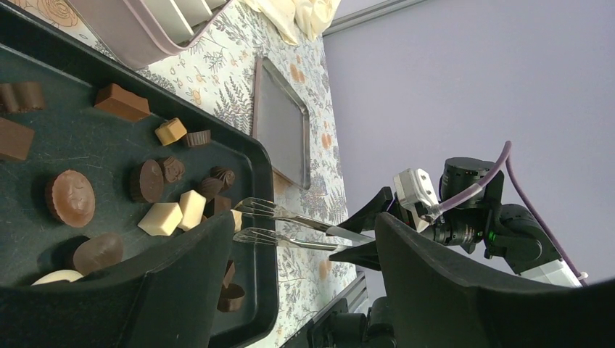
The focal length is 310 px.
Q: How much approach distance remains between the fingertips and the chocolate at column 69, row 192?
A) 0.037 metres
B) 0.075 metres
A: A)
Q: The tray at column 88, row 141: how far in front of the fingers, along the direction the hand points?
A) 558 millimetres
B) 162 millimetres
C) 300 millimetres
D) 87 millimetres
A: D)
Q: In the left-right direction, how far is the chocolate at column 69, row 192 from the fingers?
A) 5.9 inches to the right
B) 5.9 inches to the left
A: B)
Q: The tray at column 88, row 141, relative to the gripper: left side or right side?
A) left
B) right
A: A)
